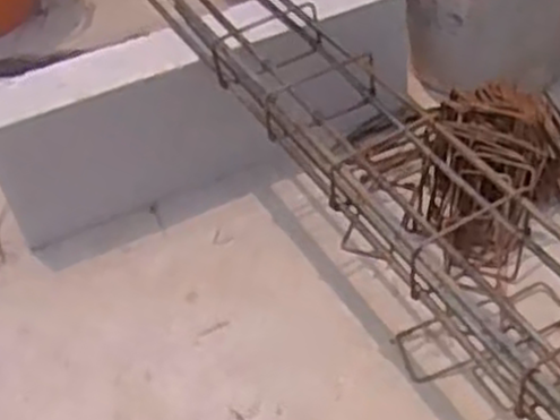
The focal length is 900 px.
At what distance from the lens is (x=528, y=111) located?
3.945 feet

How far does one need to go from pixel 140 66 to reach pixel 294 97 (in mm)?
271

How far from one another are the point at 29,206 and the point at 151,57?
0.260 meters

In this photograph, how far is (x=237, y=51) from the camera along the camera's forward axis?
1.164 meters

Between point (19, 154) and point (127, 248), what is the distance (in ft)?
0.654

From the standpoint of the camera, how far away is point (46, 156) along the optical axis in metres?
1.223

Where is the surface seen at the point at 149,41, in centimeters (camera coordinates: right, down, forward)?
(-17.5, -22.9, 124.9)

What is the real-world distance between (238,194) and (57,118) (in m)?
0.310

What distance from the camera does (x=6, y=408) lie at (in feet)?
3.554

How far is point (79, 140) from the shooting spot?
124.1 cm

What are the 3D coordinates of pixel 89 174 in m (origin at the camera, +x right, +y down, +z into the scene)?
(-0.263, -0.048, 1.275)

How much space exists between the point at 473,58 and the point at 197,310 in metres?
0.594

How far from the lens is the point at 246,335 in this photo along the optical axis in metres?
1.138

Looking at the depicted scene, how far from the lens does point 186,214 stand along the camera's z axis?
4.549 feet

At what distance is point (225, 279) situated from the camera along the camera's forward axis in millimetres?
1218

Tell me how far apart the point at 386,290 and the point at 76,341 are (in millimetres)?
400

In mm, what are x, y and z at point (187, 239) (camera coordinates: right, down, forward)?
(-131, 43, 1292)

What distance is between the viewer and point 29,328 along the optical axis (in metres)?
1.175
